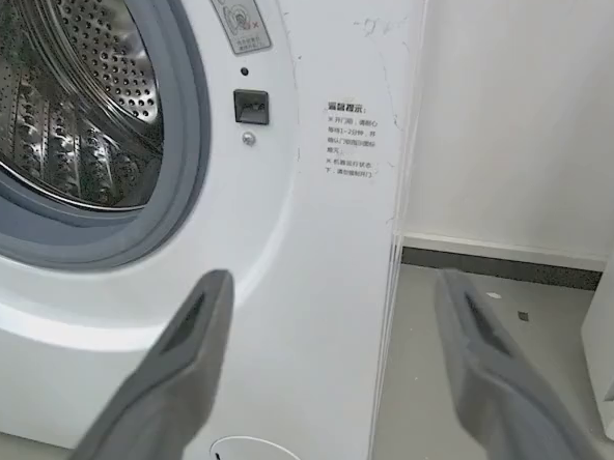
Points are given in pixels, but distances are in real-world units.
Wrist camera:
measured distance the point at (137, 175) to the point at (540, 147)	0.612 m
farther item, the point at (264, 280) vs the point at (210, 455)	the point at (210, 455)
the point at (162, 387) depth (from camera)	0.080 m
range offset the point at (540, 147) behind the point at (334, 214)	0.455 m
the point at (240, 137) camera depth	0.350 m
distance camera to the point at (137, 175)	0.500 m
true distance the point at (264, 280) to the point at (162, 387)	0.307 m
